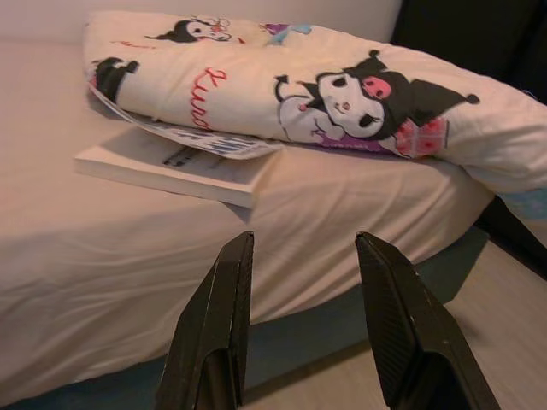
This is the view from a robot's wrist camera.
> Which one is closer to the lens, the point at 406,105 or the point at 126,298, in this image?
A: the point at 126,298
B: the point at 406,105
A
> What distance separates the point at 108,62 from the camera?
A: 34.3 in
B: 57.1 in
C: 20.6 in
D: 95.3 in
C
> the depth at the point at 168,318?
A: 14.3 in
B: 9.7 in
A
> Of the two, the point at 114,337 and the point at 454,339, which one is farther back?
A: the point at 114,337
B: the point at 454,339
A
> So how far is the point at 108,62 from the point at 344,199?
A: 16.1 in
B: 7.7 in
A
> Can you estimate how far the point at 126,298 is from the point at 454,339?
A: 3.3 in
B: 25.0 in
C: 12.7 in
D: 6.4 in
C
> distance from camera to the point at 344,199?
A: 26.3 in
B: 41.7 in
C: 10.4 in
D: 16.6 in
D
